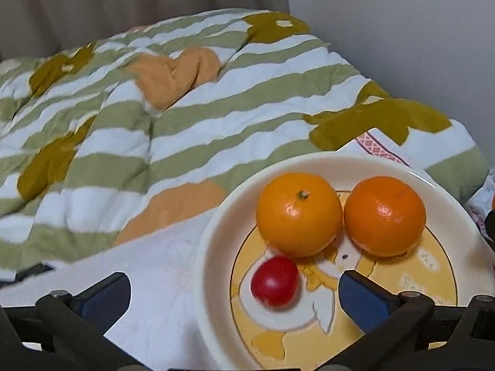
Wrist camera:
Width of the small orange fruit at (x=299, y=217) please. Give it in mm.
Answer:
57 mm
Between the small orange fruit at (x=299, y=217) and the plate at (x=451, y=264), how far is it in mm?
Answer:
125 mm
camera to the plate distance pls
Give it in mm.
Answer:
213 mm
